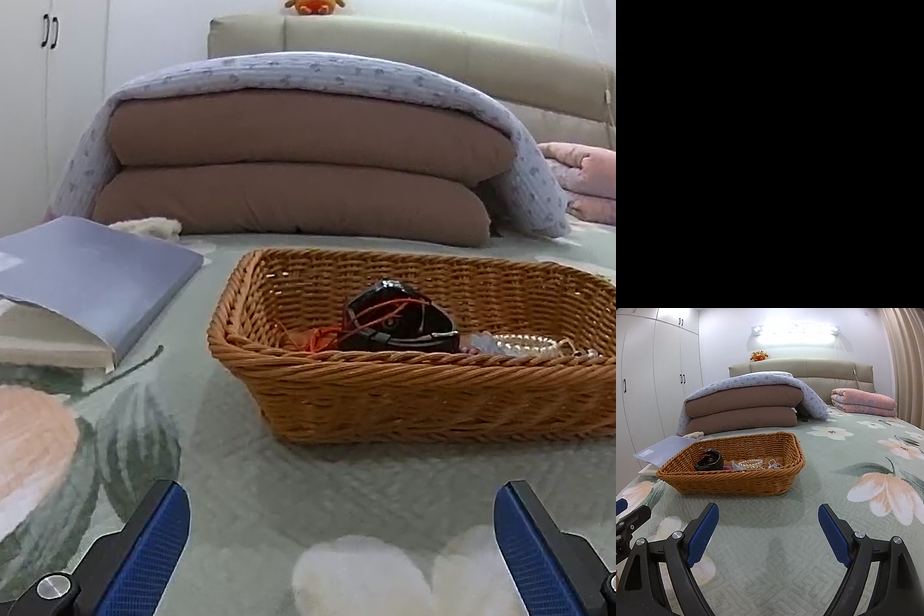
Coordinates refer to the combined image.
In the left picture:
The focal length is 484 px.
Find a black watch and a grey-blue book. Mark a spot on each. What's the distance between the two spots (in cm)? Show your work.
Black watch: pixel (395, 318), depth ≈ 28.5 cm
Grey-blue book: pixel (74, 267), depth ≈ 36.6 cm
Difference in the image plane ≈ 26.9 cm
Depth difference = 36.6 - 28.5 = 8.1 cm
Straight-line distance = √(difference in the image plane² + depth difference²) = √(26.9² + 8.1²) = 28.1 cm
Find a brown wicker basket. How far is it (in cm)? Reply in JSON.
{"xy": [457, 400], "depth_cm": 22.9}
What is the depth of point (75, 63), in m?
1.38
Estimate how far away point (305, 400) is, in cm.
22.0
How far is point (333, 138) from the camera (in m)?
0.65
